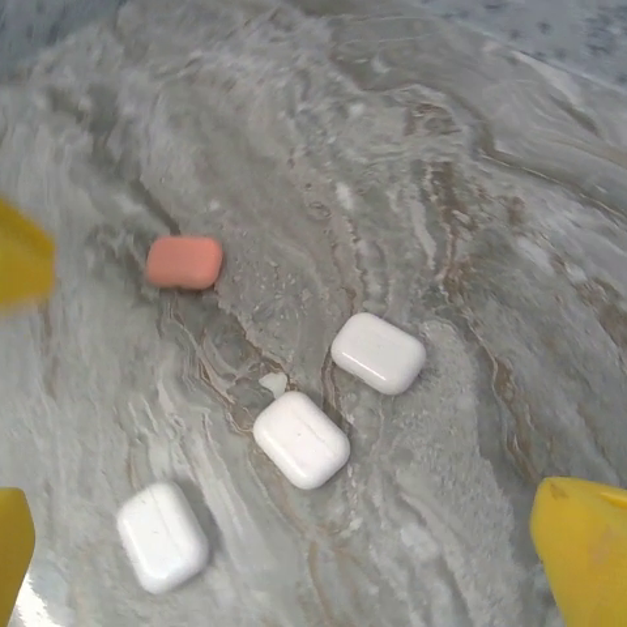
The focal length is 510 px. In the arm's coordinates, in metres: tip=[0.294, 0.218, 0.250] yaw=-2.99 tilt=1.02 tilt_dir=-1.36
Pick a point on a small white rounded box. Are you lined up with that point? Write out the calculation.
Small white rounded box: at (371, 349)
Spot straight below the gripper: (325, 598)
Offset right in the picture ~ 0.040 m
Offset up in the picture ~ 0.144 m
Picture right, in the arm's axes = (cos(yaw), sin(yaw)) = (cos(-2.99), sin(-2.99)) = (-0.989, -0.151)
Picture up, in the arm's axes = (-sin(yaw), cos(yaw)) = (0.151, -0.989)
Move = offset right * picture right + offset up * picture up = 0.040 * (-0.989, -0.151) + 0.144 * (0.151, -0.989) = (-0.018, -0.148) m
New position = tip + move = (0.294, 0.218) + (-0.018, -0.148) = (0.276, 0.070) m
Distance to move = sqrt((-0.018)**2 + (-0.148)**2) = 0.149 m
Lined up (within 0.02 m)? 0.149 >= 0.02, so no
